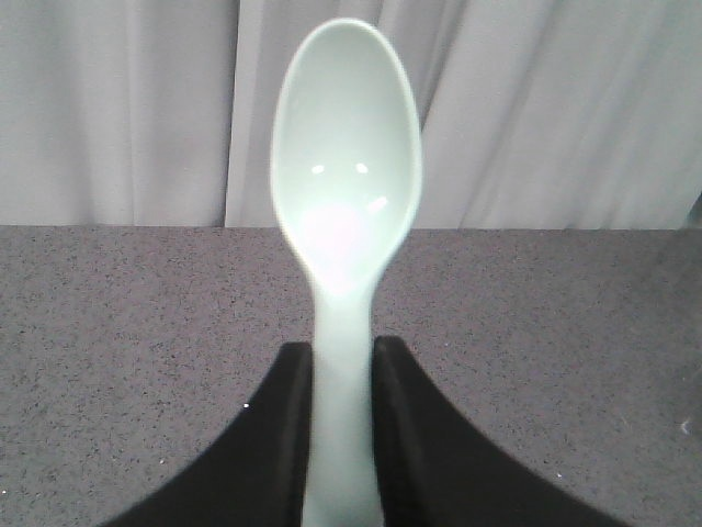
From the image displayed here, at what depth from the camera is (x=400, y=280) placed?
662 millimetres

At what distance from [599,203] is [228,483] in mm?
838

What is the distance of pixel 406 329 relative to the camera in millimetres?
603

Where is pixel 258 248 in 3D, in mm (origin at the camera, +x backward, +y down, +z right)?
(-663, 5, -100)

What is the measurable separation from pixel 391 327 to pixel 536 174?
0.320 meters

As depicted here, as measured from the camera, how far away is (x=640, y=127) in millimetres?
730

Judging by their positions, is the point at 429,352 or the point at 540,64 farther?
the point at 540,64

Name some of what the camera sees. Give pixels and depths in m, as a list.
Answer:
- grey speckled table [122,328]: 0.543 m
- spoon [348,166]: 0.145 m
- pale curtain [110,109]: 0.562 m

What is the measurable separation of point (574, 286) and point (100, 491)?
23.02 inches

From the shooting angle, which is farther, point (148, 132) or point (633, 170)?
point (633, 170)

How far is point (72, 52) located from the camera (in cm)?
52.2

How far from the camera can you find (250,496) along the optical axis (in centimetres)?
6.4

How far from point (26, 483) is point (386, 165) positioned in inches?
17.03

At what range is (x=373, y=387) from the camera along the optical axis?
0.352ft

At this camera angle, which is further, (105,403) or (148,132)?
(148,132)

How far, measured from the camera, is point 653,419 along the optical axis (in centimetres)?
56.3

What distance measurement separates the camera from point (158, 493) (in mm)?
66

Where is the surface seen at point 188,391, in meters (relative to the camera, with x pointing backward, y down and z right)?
(-0.504, 0.137, -0.141)
